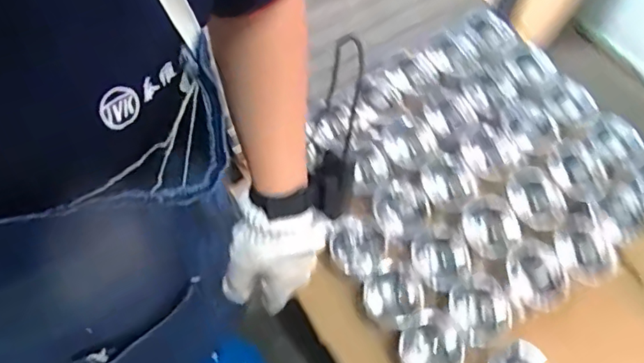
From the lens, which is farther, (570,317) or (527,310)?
(570,317)

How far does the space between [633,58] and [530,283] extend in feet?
3.141

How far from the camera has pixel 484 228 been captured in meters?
0.917

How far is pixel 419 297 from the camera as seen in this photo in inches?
33.25

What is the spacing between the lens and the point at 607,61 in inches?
60.90

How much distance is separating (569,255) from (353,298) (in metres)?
0.376

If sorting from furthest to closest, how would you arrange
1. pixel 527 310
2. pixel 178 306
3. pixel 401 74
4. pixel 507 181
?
pixel 401 74, pixel 507 181, pixel 527 310, pixel 178 306

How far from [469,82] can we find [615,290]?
454 millimetres

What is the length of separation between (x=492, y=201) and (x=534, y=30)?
81.4 cm

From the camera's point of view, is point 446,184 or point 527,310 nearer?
point 527,310

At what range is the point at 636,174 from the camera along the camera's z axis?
959mm

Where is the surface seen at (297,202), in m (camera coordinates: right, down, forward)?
(-0.022, 0.019, 0.486)

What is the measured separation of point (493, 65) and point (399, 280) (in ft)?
1.579

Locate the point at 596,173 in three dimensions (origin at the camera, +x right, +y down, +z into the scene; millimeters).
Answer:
(485, -14, 951)

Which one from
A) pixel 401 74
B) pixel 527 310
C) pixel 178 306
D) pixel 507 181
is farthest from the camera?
pixel 401 74

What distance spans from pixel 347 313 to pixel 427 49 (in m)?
0.546

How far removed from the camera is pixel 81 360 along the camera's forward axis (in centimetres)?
45.9

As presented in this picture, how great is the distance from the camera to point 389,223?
927 mm

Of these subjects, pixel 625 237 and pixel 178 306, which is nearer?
pixel 178 306

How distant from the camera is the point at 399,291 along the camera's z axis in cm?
87.1

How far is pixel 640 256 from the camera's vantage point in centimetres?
91.6

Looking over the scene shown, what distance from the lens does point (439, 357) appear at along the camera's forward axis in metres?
0.819

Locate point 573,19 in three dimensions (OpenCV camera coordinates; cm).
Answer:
(74.8, -48.2, 160.1)
